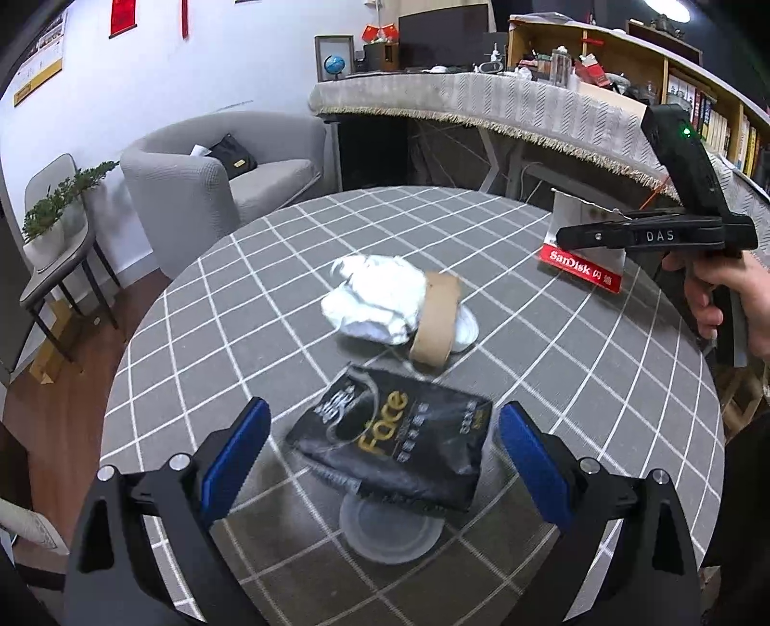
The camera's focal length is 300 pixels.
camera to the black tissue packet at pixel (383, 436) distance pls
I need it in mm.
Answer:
About 105 mm
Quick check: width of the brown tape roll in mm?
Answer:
About 17 mm
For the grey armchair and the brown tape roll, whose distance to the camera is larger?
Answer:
The grey armchair
